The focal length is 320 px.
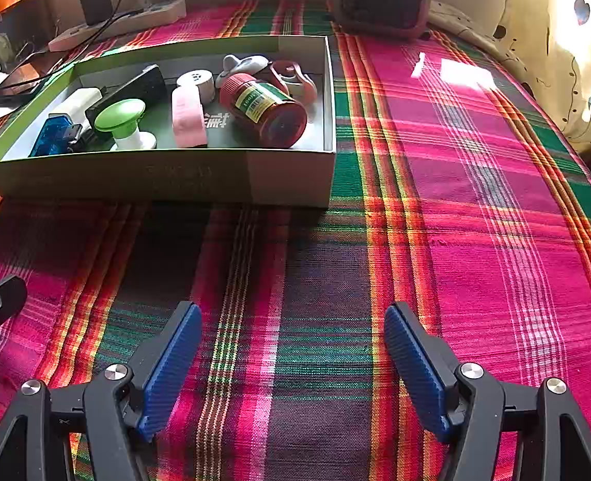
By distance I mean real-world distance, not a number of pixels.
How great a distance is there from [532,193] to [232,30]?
359 millimetres

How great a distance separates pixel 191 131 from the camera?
0.166 m

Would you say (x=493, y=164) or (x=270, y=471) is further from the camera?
(x=493, y=164)

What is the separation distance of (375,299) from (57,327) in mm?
147

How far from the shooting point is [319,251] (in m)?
0.142

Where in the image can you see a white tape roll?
(197, 78)

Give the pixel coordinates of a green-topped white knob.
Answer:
(121, 119)

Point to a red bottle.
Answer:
[264,104]

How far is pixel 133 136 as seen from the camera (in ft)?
0.546

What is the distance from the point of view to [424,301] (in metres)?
0.127

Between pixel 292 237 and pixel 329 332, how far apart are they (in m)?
0.048

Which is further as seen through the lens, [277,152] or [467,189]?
[467,189]

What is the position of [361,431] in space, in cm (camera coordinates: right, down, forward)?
(2.4, 6.9, 9.8)

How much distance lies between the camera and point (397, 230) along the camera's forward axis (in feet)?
0.486

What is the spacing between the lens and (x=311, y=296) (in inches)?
5.11

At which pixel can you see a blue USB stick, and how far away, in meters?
(51, 135), 0.162 meters

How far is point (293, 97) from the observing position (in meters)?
0.205

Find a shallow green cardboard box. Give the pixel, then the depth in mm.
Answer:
(158, 182), 145 mm

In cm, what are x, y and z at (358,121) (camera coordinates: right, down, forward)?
(4.3, -7.9, 20.1)

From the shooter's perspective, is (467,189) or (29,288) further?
(467,189)

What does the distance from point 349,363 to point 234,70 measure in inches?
7.70

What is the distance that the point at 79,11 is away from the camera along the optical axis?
0.421 metres
